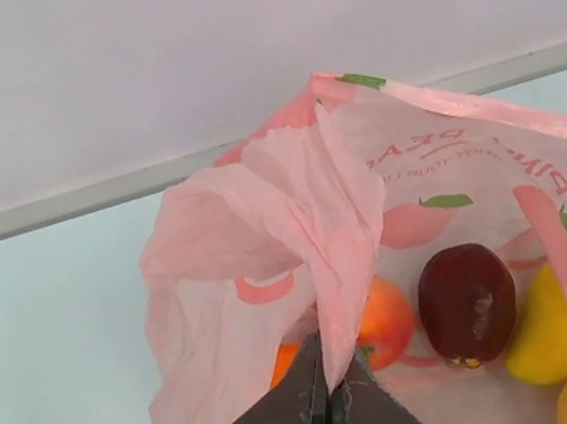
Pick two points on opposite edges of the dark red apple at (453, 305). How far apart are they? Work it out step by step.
Actual size: about 6.8 cm
Edges: (417, 305), (515, 305)
Size in the image = 515 - 417 = 98 px
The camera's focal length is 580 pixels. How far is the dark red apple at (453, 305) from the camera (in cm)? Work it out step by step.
Distance from the camera = focal length * actual size / size in the image = 580 * 6.8 / 98 = 40.2 cm
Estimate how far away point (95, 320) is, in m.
0.479
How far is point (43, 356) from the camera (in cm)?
47.2
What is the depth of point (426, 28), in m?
0.475
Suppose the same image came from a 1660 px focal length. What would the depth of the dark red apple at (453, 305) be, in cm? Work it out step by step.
Distance from the camera = focal length * actual size / size in the image = 1660 * 6.8 / 98 = 115.2 cm
